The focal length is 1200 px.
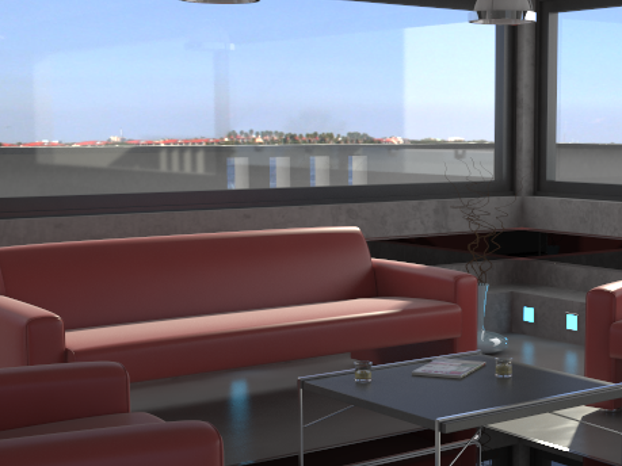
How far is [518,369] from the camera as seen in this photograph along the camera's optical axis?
17.2 feet

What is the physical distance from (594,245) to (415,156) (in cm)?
144

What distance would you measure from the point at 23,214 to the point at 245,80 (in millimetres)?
1700

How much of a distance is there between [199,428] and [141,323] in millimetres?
2890

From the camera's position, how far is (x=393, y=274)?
712cm

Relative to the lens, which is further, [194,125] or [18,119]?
[194,125]

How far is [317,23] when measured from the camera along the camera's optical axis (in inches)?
320

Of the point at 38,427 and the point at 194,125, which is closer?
the point at 38,427

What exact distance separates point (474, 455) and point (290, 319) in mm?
1238

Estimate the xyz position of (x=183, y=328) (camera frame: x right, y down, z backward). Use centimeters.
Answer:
(-60, 46, -585)

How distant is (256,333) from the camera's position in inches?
232

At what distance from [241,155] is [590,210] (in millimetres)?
2529

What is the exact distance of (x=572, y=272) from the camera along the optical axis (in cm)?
865

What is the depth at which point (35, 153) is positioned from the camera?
7.16 m

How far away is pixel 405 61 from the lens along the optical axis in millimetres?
8560

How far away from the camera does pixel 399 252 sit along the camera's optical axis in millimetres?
8460

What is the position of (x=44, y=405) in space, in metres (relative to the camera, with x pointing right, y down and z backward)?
(-0.88, 0.58, -4.11)

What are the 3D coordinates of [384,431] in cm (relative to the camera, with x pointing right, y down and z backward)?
(36, 98, -587)

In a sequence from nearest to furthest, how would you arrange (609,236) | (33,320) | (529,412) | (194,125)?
(529,412) → (33,320) → (194,125) → (609,236)

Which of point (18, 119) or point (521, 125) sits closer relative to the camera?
point (18, 119)

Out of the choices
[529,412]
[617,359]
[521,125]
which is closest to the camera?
[529,412]

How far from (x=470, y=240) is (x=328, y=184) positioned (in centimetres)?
124

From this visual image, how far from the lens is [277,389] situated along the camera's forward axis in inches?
271
